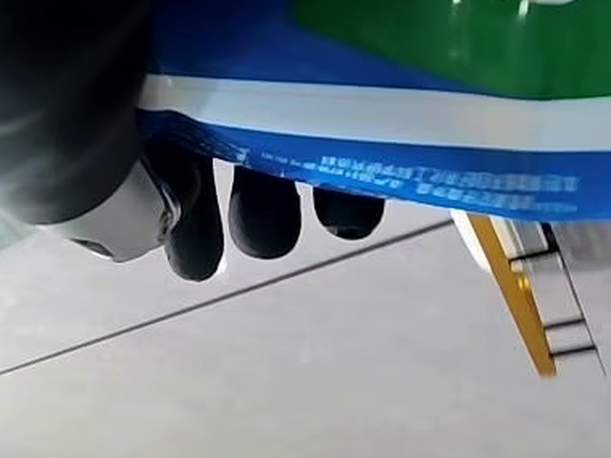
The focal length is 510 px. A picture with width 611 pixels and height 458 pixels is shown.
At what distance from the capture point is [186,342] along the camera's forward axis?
0.75 meters

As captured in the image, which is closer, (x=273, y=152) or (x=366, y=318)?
(x=273, y=152)

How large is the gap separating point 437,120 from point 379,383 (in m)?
0.71

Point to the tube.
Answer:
[452, 118]

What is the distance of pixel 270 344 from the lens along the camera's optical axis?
730mm

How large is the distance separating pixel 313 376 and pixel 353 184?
705 mm

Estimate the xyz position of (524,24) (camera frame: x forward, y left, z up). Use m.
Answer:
(0.074, -0.029, 0.028)

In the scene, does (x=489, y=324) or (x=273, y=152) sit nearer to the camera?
(x=273, y=152)

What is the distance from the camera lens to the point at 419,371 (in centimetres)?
71.8

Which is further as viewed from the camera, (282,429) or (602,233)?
(282,429)

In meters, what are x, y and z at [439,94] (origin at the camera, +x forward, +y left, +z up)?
(0.078, -0.019, 0.020)

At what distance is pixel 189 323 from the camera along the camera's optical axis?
71.9 centimetres

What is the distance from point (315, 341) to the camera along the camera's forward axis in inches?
28.07

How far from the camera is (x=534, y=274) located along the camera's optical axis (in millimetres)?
454

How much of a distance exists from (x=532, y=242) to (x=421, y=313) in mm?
243

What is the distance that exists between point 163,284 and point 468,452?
51.2 cm

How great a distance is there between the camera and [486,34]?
0.247 feet

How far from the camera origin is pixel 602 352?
64.1 centimetres
